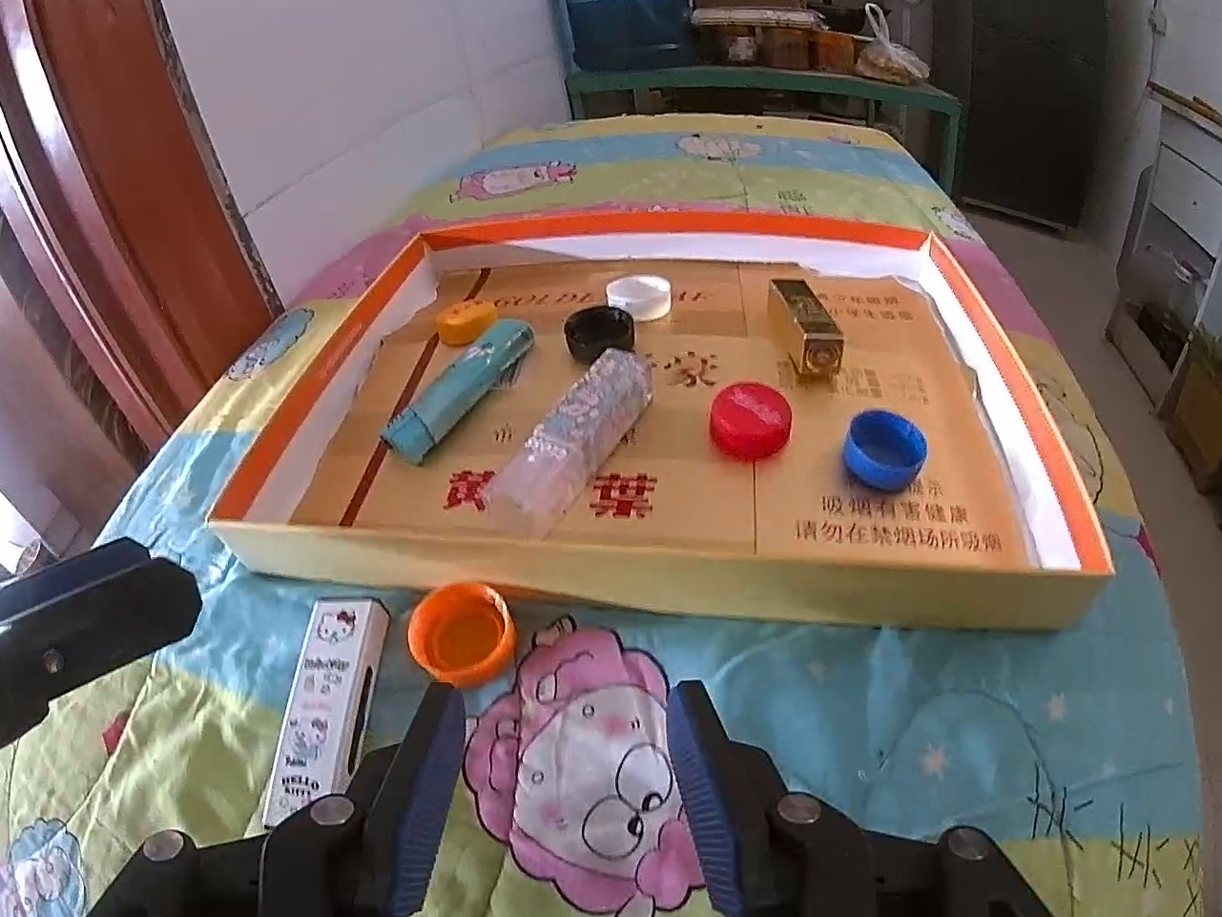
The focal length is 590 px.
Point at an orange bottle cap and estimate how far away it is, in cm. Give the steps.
Position in the image: (462, 635)
Endpoints: (426, 670), (500, 596)
Size in the image = sqrt((500 - 426)^2 + (670 - 596)^2) = 105 px
True size ≈ 3.1 cm
Distance from the camera = focal length * true size / size in the image = 590 * 3.1 / 105 = 17.4 cm
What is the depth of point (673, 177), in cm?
40.4
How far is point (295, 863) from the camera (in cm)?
6.4
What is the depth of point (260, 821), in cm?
14.7
